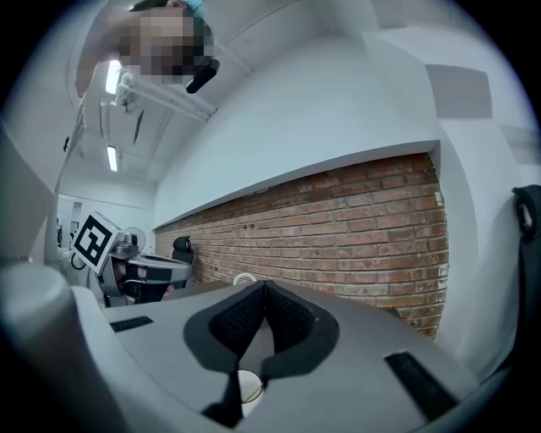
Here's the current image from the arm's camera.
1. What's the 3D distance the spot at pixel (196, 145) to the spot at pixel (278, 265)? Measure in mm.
1826 mm
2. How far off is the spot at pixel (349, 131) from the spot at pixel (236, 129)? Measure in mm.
886 mm
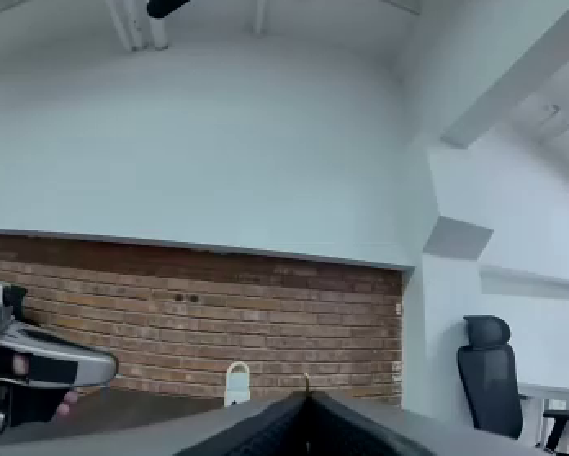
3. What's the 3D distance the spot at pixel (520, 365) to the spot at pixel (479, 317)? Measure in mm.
936 mm
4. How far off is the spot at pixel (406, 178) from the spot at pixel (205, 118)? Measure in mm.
1137 mm
